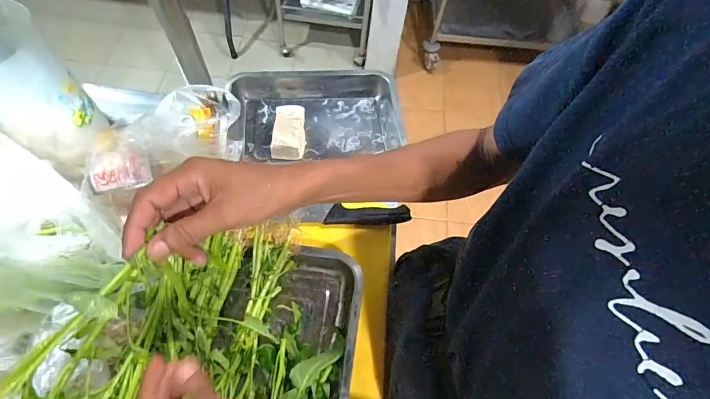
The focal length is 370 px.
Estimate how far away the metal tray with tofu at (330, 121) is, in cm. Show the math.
Opposite edges: (231, 129), (402, 119)
Physical size ~ 30.6 cm
Apparent size = sqrt((402 - 231)**2 + (129 - 119)**2) = 171 px
Distance from the camera = focal length * physical size / apparent size = 370 * 30.6 / 171 = 66.2 cm
